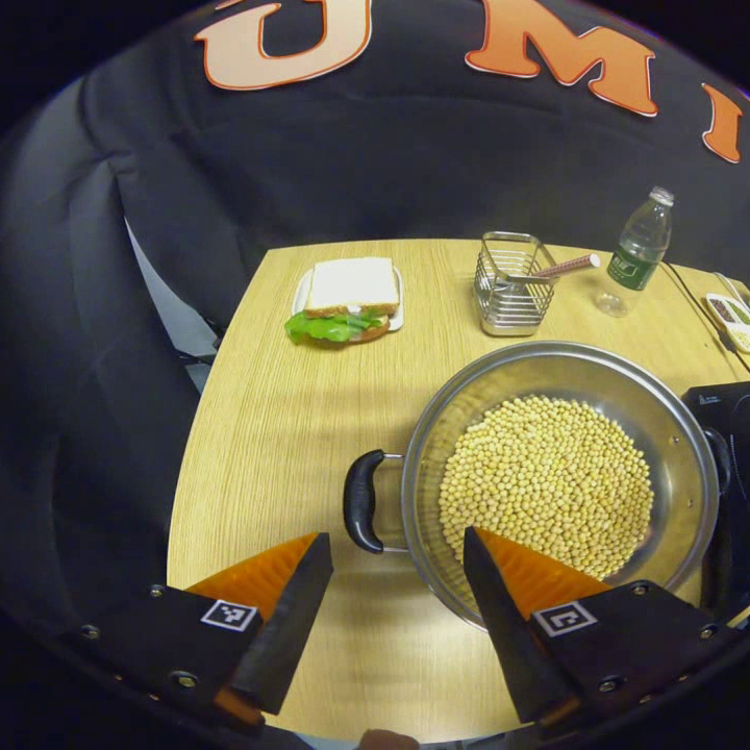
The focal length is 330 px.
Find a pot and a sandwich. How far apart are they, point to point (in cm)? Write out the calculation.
Pot: at (538, 368), depth ≈ 27.1 cm
Sandwich: at (352, 300), depth ≈ 33.0 cm
Difference in the image plane ≈ 18.8 cm
Depth difference = 33.0 - 27.1 = 5.9 cm
Total distance = √(difference in the image plane² + depth difference²) = √(18.8² + 5.9²) = 19.7 cm
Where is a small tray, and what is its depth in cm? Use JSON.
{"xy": [394, 319], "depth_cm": 36.1}
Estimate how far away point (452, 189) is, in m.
0.43
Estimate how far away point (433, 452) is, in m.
0.25
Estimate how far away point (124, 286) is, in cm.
39.0
